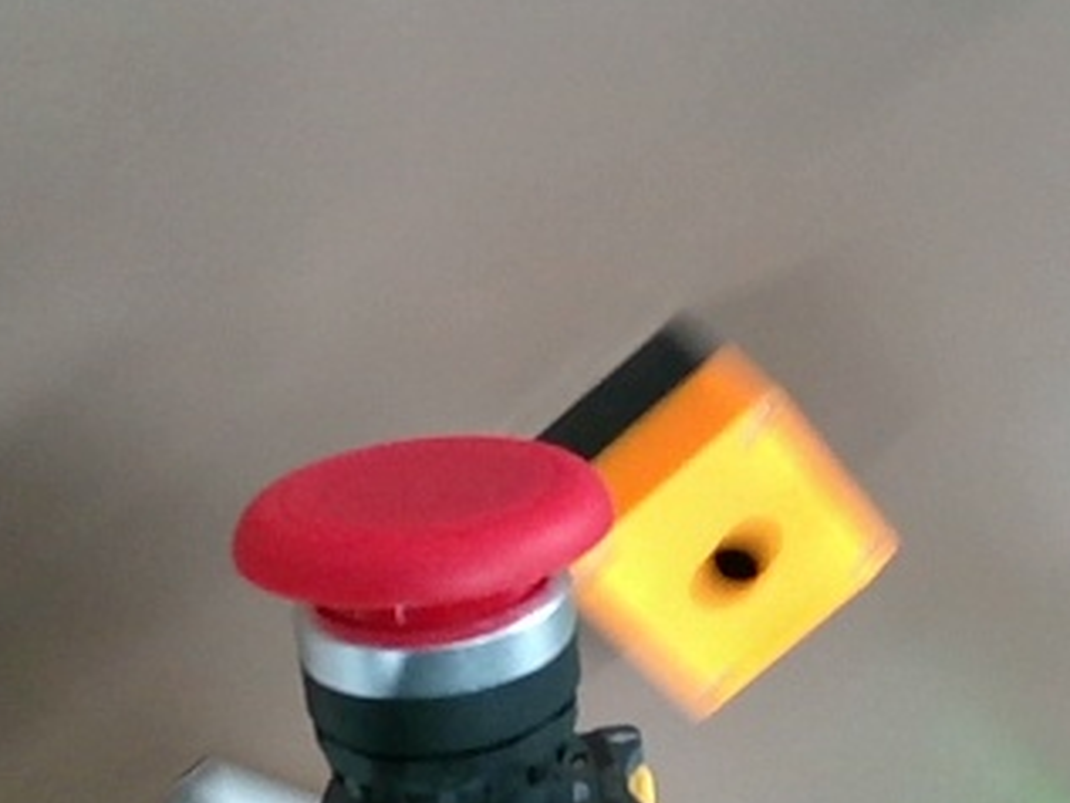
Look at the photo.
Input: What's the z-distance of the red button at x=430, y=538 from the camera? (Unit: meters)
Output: about 0.131 m
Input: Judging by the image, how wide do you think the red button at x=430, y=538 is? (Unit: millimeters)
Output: about 40 mm
